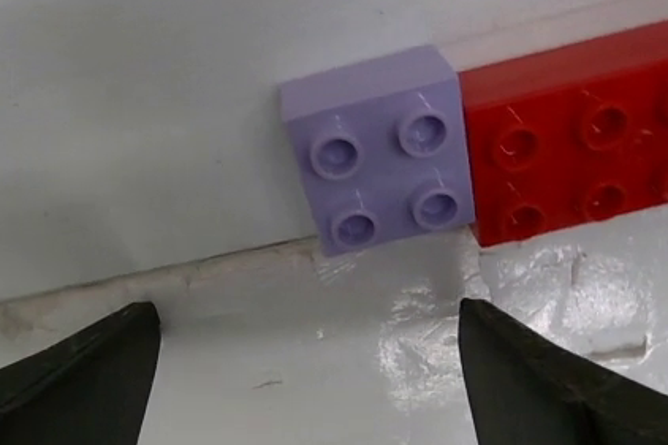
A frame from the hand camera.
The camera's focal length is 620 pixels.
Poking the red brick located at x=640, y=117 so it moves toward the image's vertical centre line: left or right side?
Right.
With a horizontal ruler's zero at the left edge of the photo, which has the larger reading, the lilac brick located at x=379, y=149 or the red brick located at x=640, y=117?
The red brick.
